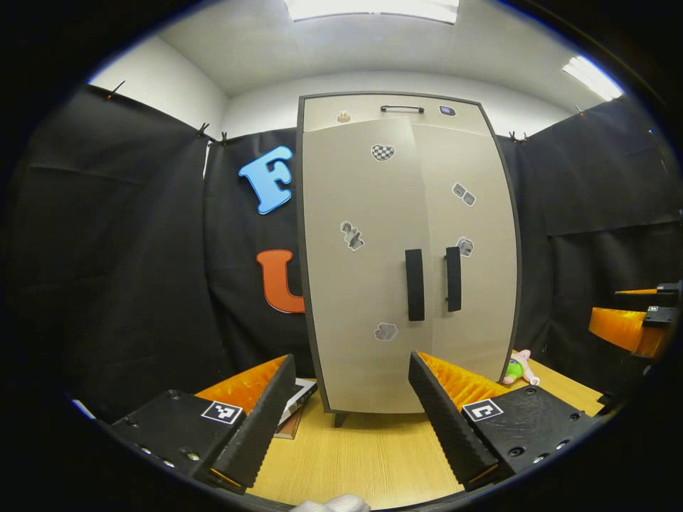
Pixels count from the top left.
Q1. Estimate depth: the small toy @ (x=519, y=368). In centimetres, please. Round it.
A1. 50 cm.

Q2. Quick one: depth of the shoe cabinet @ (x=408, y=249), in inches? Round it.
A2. It's 15 in away.

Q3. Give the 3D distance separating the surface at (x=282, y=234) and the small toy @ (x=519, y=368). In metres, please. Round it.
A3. 1.10 m

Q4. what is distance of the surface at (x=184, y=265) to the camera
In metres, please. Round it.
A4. It's roughly 0.77 m from the lens.

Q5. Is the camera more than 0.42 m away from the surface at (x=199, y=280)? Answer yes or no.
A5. yes

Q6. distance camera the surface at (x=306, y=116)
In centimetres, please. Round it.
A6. The surface at (x=306, y=116) sits about 46 cm away.

